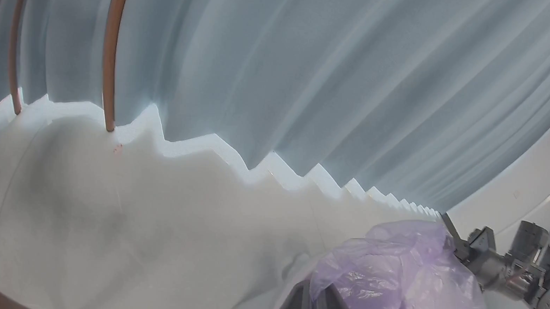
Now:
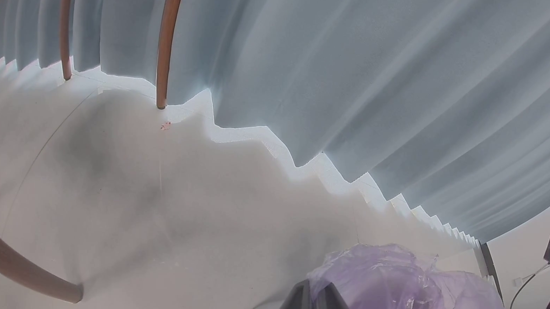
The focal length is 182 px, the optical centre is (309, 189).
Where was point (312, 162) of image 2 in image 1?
[264, 163]
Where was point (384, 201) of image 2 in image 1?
[339, 188]
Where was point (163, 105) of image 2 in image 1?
[112, 127]
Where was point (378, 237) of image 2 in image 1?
[337, 223]
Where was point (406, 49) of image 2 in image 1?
[337, 50]
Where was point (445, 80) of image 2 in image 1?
[379, 73]
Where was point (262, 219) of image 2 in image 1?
[224, 225]
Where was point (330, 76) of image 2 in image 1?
[269, 81]
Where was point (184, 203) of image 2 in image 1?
[148, 223]
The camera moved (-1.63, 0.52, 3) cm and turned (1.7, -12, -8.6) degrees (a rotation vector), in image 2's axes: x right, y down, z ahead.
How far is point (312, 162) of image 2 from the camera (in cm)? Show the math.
Same point in image 1: (264, 163)
Lens distortion: small
Without the rotation = (264, 163) rotated by (-1.7, 12, 8.6) degrees = (307, 166)
Parallax in x = 307 - 312 = -5 px, too small to triangulate
Depth by eye ≈ 55.0 cm
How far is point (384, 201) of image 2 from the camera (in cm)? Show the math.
Same point in image 1: (339, 188)
Lens distortion: small
Without the rotation = (339, 188) rotated by (-1.7, 12, 8.6) degrees = (379, 201)
Parallax in x = 379 - 384 = -5 px, too small to triangulate
Depth by eye ≈ 67.6 cm
